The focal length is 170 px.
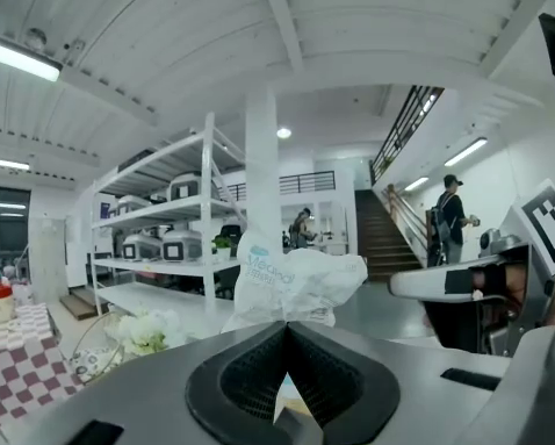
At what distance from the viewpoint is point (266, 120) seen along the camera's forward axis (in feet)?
4.733

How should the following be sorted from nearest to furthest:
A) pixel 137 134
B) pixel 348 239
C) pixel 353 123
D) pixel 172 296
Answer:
pixel 172 296
pixel 137 134
pixel 348 239
pixel 353 123

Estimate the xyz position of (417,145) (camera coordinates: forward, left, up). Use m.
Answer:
(2.791, -2.734, 1.568)

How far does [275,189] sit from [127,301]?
1817 millimetres

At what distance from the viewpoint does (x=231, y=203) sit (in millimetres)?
1281

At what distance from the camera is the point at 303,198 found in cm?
698.4

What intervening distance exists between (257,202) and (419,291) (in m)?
1.317

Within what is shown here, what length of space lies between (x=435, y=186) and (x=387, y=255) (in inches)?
106.58

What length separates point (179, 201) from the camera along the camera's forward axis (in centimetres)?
103.9

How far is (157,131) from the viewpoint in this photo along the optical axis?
198.9cm

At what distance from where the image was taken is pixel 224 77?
1.583 meters

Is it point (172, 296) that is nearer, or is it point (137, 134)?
point (172, 296)

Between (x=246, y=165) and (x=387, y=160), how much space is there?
5.489 meters

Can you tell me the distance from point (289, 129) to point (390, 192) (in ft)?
14.274

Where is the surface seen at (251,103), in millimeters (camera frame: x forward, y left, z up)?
(1496, 248, 1118)

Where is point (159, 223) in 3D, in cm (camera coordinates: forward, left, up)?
(182.5, 135.9, 0.3)

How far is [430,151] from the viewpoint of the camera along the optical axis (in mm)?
2901

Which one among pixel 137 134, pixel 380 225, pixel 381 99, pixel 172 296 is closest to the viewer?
pixel 172 296

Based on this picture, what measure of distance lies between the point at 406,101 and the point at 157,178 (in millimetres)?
4616

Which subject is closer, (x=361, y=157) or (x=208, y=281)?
(x=208, y=281)

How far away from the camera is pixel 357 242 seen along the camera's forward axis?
2.979m

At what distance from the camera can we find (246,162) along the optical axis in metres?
1.440

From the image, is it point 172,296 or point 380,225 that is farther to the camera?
point 380,225
